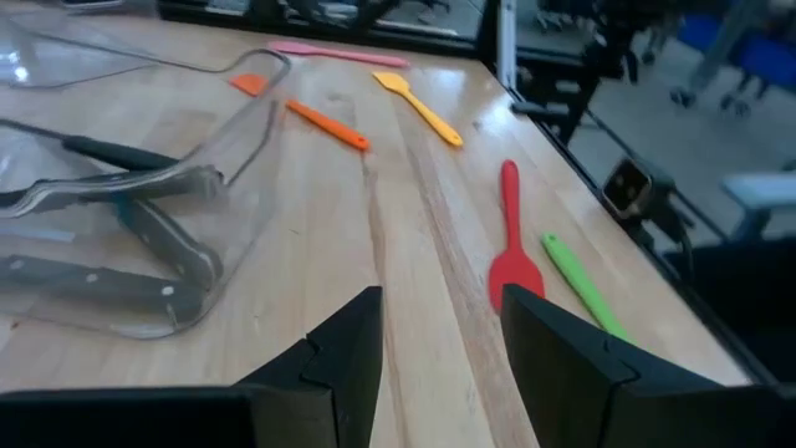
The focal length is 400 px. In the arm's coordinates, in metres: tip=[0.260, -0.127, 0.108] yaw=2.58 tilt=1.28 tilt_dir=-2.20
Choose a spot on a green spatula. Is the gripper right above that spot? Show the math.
Green spatula: pixel (567, 263)
Spot straight below the gripper: below the picture
Gap right in the picture: about 0.132 m
Gap up in the picture: about 0.142 m
Picture right, in the arm's axes = (cos(yaw), sin(yaw)) = (cos(2.58), sin(2.58)) = (-0.846, 0.533)
Picture up, in the arm's axes = (-sin(yaw), cos(yaw)) = (-0.533, -0.846)
Move = gap right * picture right + gap up * picture up = 0.132 * (-0.846, 0.533) + 0.142 * (-0.533, -0.846) = (-0.187, -0.050) m
Target = tip + move = (0.260, -0.127) + (-0.187, -0.050) = (0.073, -0.177) m
Length of the move = sqrt((-0.187)^2 + (-0.050)^2) = 0.194 m
Lined up (within 0.02 m)? 0.194 >= 0.02, so no
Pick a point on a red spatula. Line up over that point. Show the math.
Red spatula: pixel (513, 269)
Spot straight below the gripper: below the picture
Gap right in the picture: about 0.087 m
Gap up in the picture: about 0.128 m
Picture right, in the arm's axes = (cos(yaw), sin(yaw)) = (cos(2.58), sin(2.58)) = (-0.846, 0.533)
Picture up, in the arm's axes = (-sin(yaw), cos(yaw)) = (-0.533, -0.846)
Move = gap right * picture right + gap up * picture up = 0.087 * (-0.846, 0.533) + 0.128 * (-0.533, -0.846) = (-0.142, -0.062) m
Target = tip + move = (0.260, -0.127) + (-0.142, -0.062) = (0.118, -0.189) m
Length of the move = sqrt((-0.142)^2 + (-0.062)^2) = 0.155 m
Lined up before moving (within 0.02 m)? 0.155 >= 0.02, so no
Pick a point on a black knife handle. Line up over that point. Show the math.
Black knife handle: pixel (128, 157)
Spot straight below the gripper: below the picture
Gap right in the picture: about -0.179 m
Gap up in the picture: about 0.165 m
Picture right, in the arm's axes = (cos(yaw), sin(yaw)) = (cos(2.58), sin(2.58)) = (-0.846, 0.533)
Picture up, in the arm's axes = (-sin(yaw), cos(yaw)) = (-0.533, -0.846)
Move = gap right * picture right + gap up * picture up = -0.179 * (-0.846, 0.533) + 0.165 * (-0.533, -0.846) = (0.063, -0.235) m
Target = tip + move = (0.260, -0.127) + (0.063, -0.235) = (0.323, -0.362) m
Length of the move = sqrt(0.063^2 + (-0.235)^2) = 0.243 m
Lined up before moving (within 0.02 m)? 0.243 >= 0.02, so no
